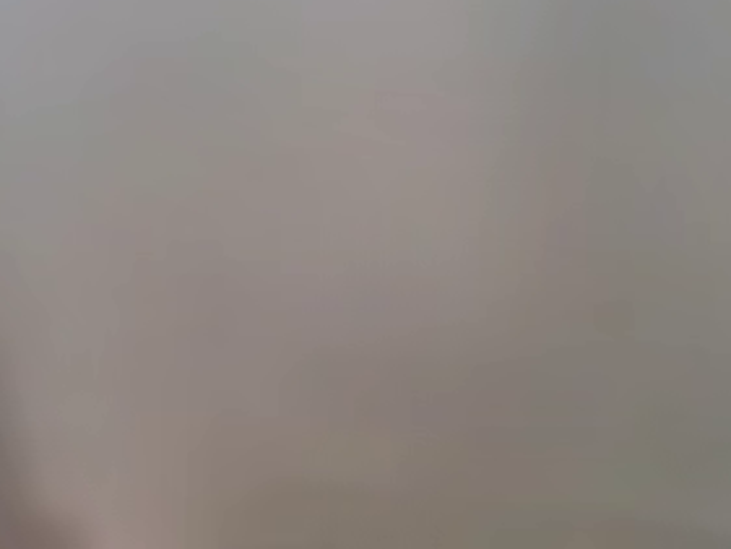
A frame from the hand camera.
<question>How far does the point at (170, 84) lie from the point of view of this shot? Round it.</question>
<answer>That's 36 centimeters.</answer>
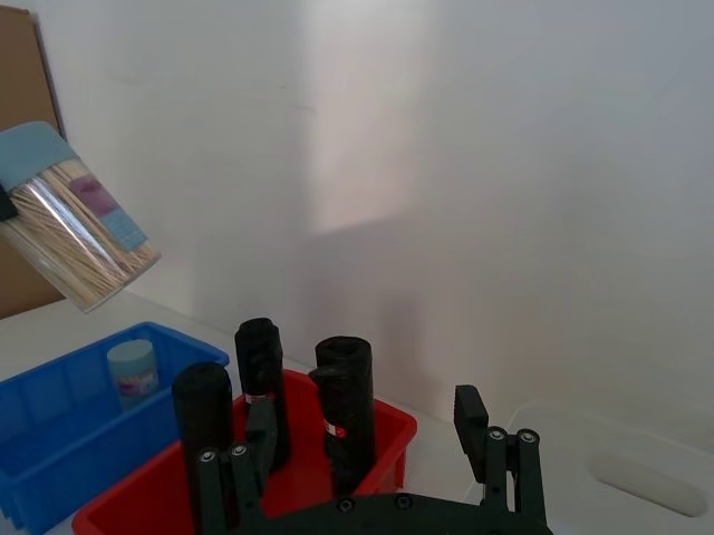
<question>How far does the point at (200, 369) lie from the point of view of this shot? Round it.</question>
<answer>That's 34 centimeters.</answer>
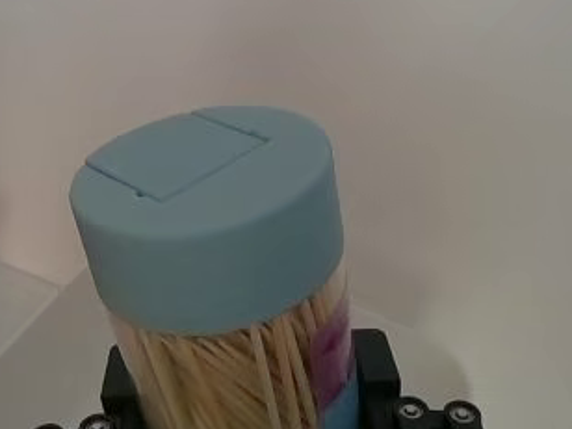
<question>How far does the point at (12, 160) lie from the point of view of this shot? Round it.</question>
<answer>That's 47 centimeters.</answer>
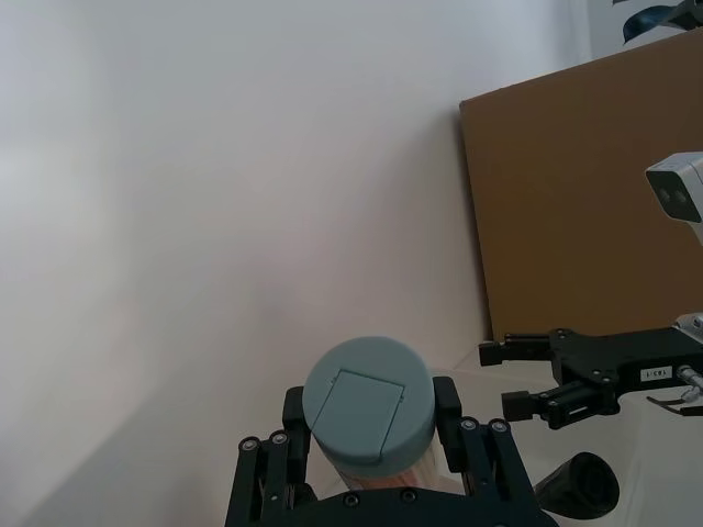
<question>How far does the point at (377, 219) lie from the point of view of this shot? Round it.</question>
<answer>That's 70 centimeters.</answer>
